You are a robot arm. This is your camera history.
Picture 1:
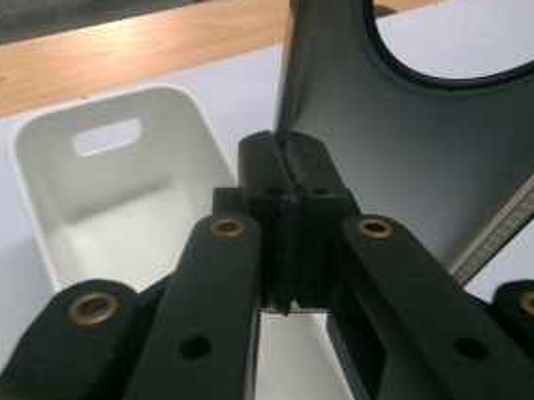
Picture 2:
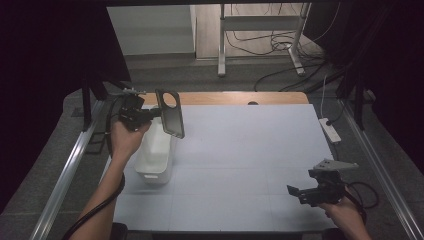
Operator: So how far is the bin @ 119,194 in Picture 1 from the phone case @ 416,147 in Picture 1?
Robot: 8.3 in or so.
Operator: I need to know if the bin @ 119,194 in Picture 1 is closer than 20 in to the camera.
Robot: yes
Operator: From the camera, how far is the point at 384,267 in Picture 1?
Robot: Looks like 2.7 in.
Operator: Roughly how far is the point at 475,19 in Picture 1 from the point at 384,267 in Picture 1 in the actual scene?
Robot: Around 20.0 in.
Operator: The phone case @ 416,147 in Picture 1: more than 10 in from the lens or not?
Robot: no
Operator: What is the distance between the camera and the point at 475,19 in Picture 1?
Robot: Depth: 18.7 in.
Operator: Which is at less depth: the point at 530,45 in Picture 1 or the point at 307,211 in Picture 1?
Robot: I'd say the point at 307,211 in Picture 1.
